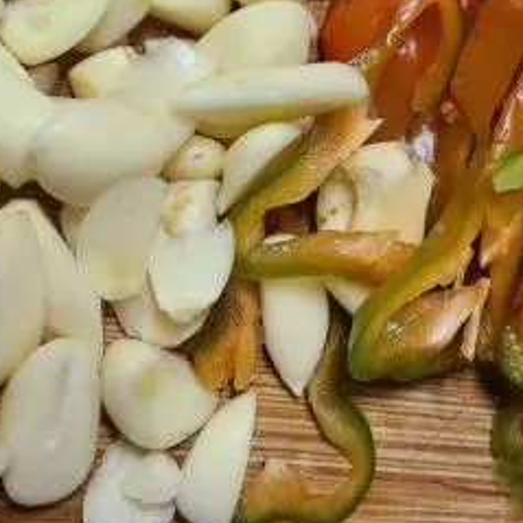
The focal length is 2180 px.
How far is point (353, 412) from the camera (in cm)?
31.1
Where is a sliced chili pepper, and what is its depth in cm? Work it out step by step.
Position in the image: (340, 434)
Edges: (287, 521), (344, 327)
Size in pixels = √((344 − 287)² + (521 − 327)²) = 202 px
Real size ≈ 2.9 cm
Distance from the camera = focal length × real size / size in pixels = 2180 × 2.9 / 202 = 31.3 cm
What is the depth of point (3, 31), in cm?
29.6
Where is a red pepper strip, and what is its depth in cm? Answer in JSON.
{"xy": [508, 9], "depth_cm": 30.1}
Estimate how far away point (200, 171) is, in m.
0.30
